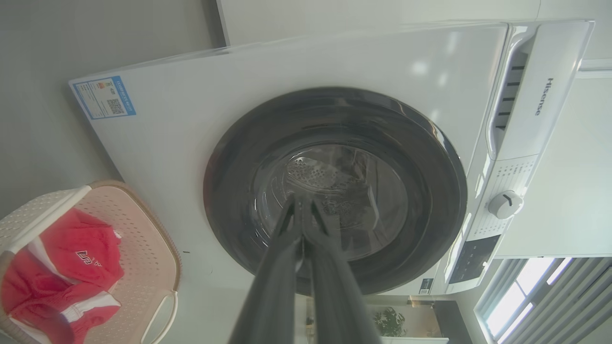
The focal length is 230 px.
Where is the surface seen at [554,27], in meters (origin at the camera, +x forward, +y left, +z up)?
(0.294, -0.338, 0.216)

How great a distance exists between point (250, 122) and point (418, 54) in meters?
0.26

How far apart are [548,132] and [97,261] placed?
2.639ft

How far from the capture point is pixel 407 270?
484 mm

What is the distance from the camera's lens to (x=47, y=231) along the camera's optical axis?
34.1 cm

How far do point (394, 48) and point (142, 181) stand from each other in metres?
0.54

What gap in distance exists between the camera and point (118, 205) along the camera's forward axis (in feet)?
1.35

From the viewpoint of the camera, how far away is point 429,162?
14.34 inches

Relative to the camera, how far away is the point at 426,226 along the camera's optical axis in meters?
0.43

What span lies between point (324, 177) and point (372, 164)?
9.9 centimetres

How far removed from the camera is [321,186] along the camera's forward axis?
48.8 centimetres

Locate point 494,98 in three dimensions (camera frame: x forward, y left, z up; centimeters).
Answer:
(34.7, -28.6, 13.2)

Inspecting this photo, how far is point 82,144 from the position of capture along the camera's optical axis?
1.466 ft

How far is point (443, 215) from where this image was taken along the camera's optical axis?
40.7 cm

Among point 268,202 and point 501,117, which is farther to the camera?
point 268,202

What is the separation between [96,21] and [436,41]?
2.034ft

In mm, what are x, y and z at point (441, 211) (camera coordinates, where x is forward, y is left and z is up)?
(407, -234, -47)

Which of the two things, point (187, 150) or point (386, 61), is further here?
point (187, 150)

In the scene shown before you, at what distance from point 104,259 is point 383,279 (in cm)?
54.1

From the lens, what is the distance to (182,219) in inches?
21.38
